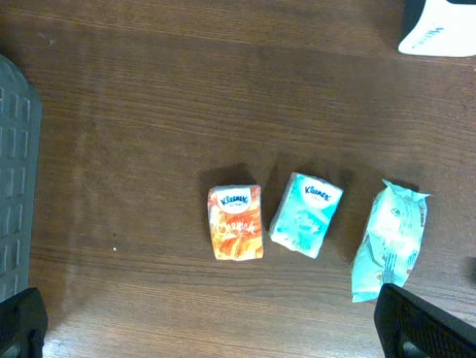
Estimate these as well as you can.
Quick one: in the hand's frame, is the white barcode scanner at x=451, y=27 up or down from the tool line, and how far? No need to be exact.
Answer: 7 cm up
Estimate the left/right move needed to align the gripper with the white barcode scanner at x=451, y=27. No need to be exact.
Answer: 22 cm to the right
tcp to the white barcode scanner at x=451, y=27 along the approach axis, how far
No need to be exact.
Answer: 27 cm
